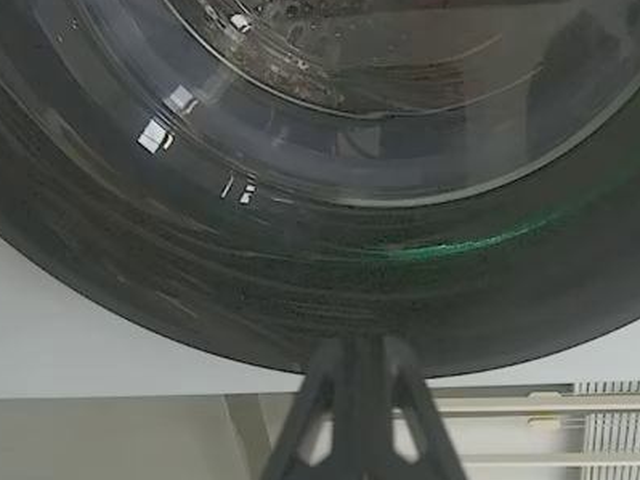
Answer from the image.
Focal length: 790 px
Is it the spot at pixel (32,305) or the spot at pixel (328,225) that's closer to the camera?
The spot at pixel (328,225).

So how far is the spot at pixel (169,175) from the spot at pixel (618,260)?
Approx. 226 millimetres.

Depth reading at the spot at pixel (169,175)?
Approx. 396 millimetres.

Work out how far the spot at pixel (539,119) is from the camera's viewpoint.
Approx. 390 millimetres.

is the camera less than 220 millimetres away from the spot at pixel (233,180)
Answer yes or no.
No.

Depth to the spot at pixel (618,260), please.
Approx. 377 millimetres.

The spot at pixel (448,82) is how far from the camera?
Approx. 401 millimetres.

